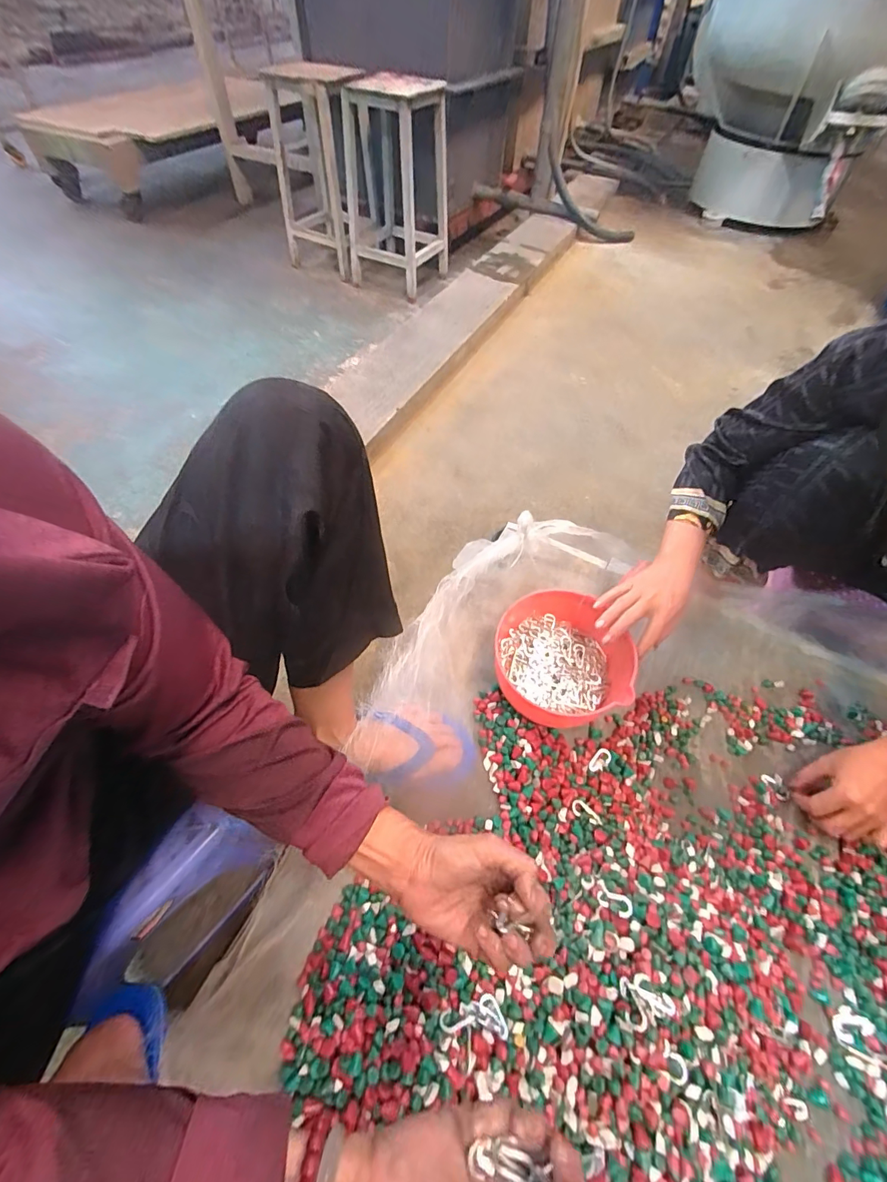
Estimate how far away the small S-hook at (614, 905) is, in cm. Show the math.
Edge pixels: (598, 890), (632, 913)
Real size ~ 4.5 cm
Size in the image = sqrt((632 - 598)**2 + (913 - 890)**2) = 41 px
Focal length ~ 450 px
Depth = focal length * real size / size in the image = 450 * 4.5 / 41 = 49.4 cm
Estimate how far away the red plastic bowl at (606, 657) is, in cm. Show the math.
Edge pixels: (494, 659), (637, 659)
Real size ~ 20.3 cm
Size in the image = 637 - 494 = 143 px
Depth = focal length * real size / size in the image = 450 * 20.3 / 143 = 63.9 cm
